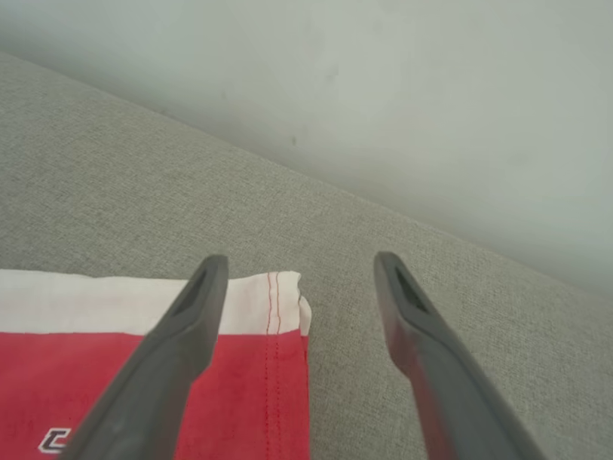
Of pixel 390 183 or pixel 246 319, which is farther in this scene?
pixel 390 183

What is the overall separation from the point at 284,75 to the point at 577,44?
249 millimetres

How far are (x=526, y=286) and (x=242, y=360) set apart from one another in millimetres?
180

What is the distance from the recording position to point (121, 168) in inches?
9.58

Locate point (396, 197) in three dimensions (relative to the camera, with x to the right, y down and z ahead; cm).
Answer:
(10.5, -3.7, 43.1)

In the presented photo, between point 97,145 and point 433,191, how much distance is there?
12.50 inches

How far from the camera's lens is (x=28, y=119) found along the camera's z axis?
0.260 meters

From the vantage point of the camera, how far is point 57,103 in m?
0.276

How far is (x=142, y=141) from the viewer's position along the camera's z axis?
263 mm

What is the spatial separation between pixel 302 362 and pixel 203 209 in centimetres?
11.5

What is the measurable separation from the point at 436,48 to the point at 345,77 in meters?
0.086

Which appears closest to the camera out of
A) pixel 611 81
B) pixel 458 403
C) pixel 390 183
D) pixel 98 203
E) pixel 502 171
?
pixel 458 403

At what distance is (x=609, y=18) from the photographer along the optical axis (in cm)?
24.6

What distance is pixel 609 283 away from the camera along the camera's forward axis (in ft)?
1.270

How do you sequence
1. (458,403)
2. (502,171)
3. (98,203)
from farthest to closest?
(502,171) > (98,203) > (458,403)

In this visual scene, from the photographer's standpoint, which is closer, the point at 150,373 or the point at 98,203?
the point at 150,373

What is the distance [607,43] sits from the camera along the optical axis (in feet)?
0.840

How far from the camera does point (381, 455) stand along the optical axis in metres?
0.154

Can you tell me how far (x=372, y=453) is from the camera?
0.154 metres

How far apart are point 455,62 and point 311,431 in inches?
11.78

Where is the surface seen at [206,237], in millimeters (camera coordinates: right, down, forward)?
(-58, 4, 217)

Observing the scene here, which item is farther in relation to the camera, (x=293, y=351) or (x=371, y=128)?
(x=371, y=128)

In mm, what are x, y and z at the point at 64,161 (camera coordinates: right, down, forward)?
(-154, -44, 240)
